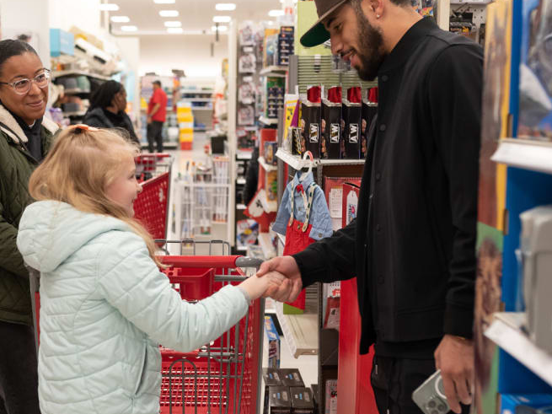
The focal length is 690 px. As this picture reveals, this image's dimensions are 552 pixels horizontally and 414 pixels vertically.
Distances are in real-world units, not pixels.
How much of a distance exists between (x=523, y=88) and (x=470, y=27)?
219cm

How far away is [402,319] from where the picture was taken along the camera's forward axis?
1803mm

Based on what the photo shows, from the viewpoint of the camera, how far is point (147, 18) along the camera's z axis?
23.7m

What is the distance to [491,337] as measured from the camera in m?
1.21

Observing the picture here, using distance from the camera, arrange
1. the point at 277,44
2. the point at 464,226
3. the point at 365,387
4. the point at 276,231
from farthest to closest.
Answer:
the point at 277,44, the point at 276,231, the point at 365,387, the point at 464,226

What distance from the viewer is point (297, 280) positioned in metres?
2.14

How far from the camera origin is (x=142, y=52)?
3069 cm

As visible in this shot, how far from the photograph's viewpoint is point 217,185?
7.32 m

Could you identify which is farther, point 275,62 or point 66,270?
point 275,62

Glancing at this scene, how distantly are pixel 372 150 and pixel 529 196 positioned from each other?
0.84 metres

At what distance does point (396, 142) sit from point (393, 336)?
0.50 m

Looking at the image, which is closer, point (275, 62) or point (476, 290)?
point (476, 290)

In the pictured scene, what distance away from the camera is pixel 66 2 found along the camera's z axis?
10836mm

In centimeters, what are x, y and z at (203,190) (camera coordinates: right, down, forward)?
(-79, -17, 741)

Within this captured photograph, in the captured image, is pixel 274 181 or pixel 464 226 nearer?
pixel 464 226

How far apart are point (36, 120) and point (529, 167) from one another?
84.0 inches

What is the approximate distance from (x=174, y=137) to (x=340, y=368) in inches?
833

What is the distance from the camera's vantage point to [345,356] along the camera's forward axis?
2.91 m

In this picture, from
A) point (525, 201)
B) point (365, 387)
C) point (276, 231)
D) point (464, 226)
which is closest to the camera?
point (525, 201)

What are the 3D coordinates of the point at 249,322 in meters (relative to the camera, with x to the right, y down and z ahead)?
(-0.08, 0.35, 2.11)

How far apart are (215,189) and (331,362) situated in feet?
14.6

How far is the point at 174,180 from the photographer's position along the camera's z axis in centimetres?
688

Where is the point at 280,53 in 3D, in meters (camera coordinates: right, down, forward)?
(0.03, -1.14, 5.10)
